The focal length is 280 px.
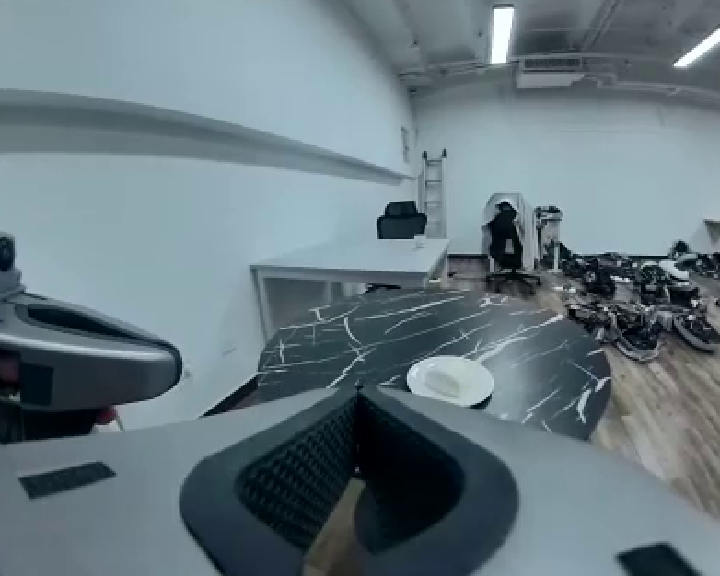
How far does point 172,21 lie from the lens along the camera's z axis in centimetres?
67.1

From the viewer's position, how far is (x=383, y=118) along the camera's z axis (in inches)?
114.75

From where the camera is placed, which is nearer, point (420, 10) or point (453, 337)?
point (453, 337)

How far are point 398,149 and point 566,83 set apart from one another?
9.397 feet

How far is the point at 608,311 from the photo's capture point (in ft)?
5.808

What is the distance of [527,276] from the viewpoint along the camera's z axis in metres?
3.032

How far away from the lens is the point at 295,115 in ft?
4.904

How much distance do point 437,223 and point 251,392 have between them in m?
3.899

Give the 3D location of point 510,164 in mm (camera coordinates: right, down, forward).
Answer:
(2377, -1862, 3713)

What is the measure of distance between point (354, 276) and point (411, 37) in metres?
3.030

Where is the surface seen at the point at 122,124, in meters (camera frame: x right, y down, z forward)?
(-0.926, -0.589, 0.752)

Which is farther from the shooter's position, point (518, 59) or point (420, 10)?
point (518, 59)

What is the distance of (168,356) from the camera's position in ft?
0.409

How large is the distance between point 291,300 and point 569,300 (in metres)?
2.537

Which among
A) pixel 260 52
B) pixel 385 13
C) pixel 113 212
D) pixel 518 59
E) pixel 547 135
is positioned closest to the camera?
pixel 113 212

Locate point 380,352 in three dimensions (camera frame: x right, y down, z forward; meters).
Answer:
(0.045, 0.145, 0.622)

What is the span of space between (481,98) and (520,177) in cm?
145.7

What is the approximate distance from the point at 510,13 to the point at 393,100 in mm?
1853

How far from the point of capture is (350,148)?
2188 mm

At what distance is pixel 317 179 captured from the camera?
80.10 inches

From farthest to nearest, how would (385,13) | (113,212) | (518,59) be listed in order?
(518,59)
(385,13)
(113,212)

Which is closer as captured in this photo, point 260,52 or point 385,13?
point 260,52

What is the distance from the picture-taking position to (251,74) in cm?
112.5
